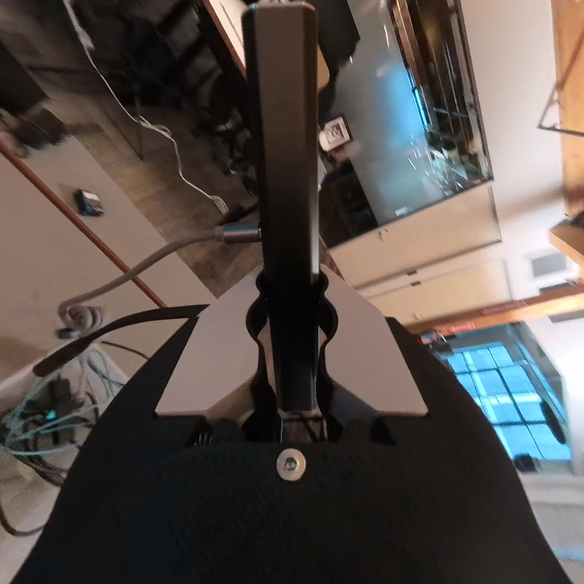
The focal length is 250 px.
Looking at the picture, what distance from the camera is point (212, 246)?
6.561 feet

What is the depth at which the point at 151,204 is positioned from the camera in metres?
1.634

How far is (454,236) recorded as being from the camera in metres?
3.800

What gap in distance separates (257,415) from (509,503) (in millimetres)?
222

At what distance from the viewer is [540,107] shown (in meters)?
2.723

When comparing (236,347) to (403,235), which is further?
(403,235)

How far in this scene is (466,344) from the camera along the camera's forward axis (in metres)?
4.573

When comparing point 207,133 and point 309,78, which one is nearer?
point 309,78

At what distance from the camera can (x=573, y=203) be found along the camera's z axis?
3099 millimetres

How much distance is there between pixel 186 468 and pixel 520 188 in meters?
4.535

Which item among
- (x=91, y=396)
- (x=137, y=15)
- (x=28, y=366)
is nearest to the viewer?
(x=28, y=366)

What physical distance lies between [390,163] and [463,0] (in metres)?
1.507

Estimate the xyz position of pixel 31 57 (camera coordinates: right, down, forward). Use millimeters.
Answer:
(-1328, -1196, 1284)

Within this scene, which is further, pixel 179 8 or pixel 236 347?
pixel 179 8

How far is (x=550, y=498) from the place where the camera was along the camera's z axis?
4.594 metres

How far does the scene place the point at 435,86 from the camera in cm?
290.5

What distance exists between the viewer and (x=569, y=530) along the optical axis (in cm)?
430.1

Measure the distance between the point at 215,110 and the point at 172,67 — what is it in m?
0.339

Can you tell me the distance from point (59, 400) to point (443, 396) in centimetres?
62.6

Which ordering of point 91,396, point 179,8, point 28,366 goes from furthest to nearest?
1. point 179,8
2. point 91,396
3. point 28,366

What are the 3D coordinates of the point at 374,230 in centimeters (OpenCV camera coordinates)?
(130.1, -97.2, 395.1)

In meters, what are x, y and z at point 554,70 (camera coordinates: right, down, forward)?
(2.687, -2.268, 2.540)

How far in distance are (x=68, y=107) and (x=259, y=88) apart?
1996 millimetres
